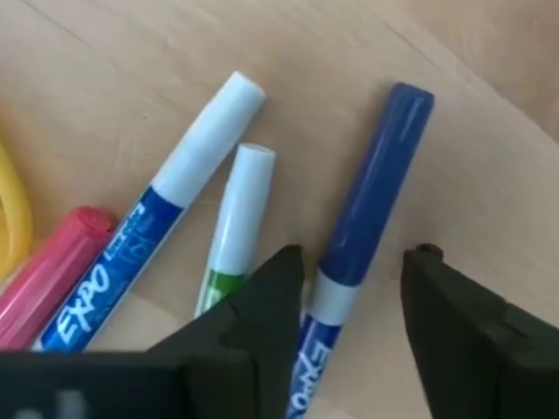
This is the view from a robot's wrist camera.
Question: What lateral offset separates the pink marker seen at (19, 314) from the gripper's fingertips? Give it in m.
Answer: left: 0.083 m

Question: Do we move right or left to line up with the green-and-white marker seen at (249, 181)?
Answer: left

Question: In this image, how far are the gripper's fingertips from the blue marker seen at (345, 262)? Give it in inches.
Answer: 0.3 in

